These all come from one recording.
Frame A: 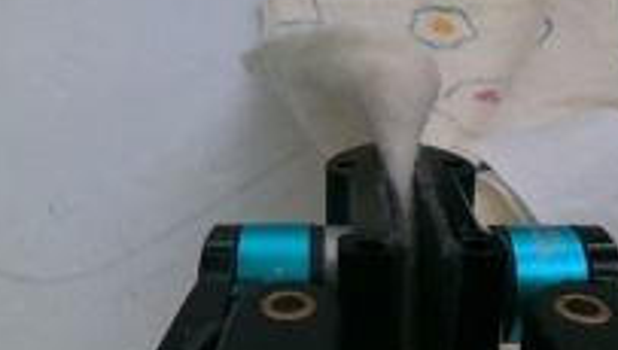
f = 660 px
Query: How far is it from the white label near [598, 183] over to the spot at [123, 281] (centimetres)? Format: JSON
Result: {"answer_cm": 12.1}
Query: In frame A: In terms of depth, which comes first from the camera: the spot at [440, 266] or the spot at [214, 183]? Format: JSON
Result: {"answer": "spot at [440, 266]"}
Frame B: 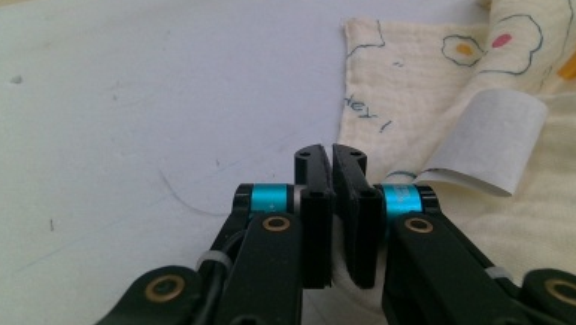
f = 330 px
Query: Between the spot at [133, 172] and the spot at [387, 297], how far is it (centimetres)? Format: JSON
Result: {"answer_cm": 11.3}
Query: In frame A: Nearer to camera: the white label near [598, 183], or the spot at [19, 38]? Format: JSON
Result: {"answer": "white label near [598, 183]"}
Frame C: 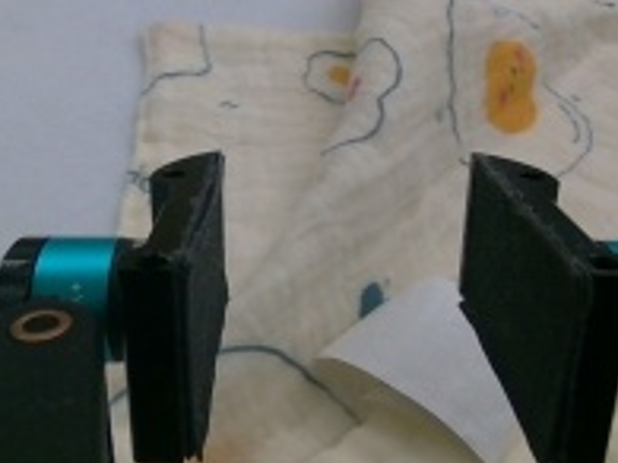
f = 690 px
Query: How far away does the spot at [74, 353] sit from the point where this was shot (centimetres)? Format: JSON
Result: {"answer_cm": 6.4}
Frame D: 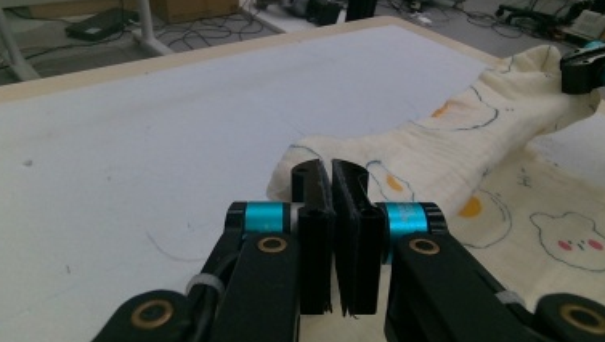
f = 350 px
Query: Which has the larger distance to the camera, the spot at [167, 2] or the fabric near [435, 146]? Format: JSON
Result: {"answer": "spot at [167, 2]"}
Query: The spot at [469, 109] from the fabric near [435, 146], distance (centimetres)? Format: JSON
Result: {"answer_cm": 5.2}
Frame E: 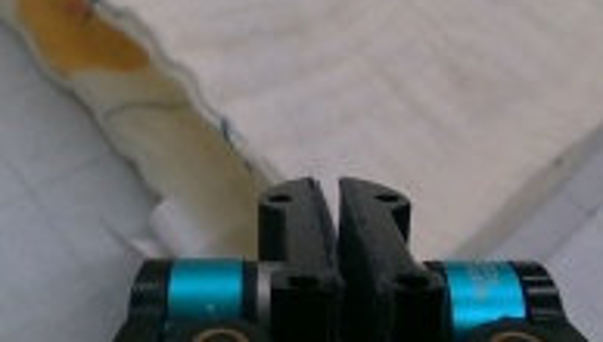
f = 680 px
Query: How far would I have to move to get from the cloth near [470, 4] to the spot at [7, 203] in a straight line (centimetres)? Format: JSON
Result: {"answer_cm": 13.2}
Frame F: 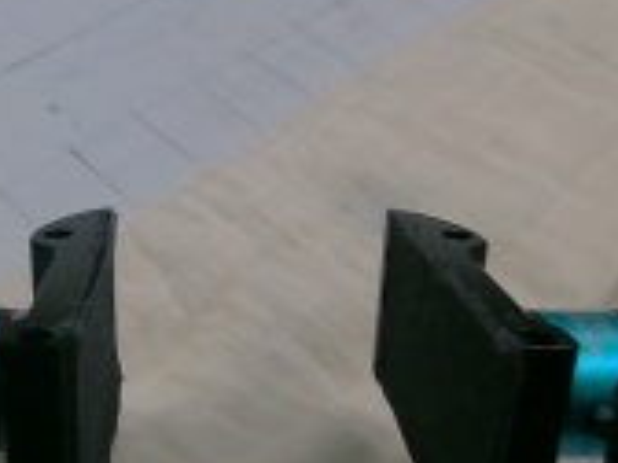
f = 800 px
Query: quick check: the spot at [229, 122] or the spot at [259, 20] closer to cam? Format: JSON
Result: {"answer": "spot at [229, 122]"}
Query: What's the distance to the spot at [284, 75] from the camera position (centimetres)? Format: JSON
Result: {"answer_cm": 21.1}
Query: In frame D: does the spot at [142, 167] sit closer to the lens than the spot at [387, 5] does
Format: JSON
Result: {"answer": true}
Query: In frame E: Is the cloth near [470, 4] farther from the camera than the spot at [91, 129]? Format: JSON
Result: {"answer": true}
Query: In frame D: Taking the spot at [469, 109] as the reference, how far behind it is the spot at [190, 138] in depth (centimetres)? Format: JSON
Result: {"answer_cm": 6.1}
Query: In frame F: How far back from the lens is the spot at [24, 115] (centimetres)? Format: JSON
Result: {"answer_cm": 18.0}
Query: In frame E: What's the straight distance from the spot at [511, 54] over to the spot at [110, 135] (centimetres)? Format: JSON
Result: {"answer_cm": 10.7}
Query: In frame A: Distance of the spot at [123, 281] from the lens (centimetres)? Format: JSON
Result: {"answer_cm": 17.8}
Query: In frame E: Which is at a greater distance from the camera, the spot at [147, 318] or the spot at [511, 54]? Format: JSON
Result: {"answer": "spot at [511, 54]"}
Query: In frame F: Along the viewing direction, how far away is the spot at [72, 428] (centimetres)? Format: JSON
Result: {"answer_cm": 6.7}
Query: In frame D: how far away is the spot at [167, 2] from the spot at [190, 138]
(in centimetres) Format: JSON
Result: {"answer_cm": 220.6}
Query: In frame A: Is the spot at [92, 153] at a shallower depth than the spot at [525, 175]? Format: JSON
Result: {"answer": false}
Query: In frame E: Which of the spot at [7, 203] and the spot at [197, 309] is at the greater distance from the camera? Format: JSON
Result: {"answer": "spot at [7, 203]"}
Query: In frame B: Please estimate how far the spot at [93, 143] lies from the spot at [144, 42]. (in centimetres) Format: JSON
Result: {"answer_cm": 8.2}
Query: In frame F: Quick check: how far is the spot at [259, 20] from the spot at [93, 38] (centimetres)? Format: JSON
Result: {"answer_cm": 4.8}
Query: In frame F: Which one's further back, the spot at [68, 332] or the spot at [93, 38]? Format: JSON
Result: {"answer": "spot at [93, 38]"}
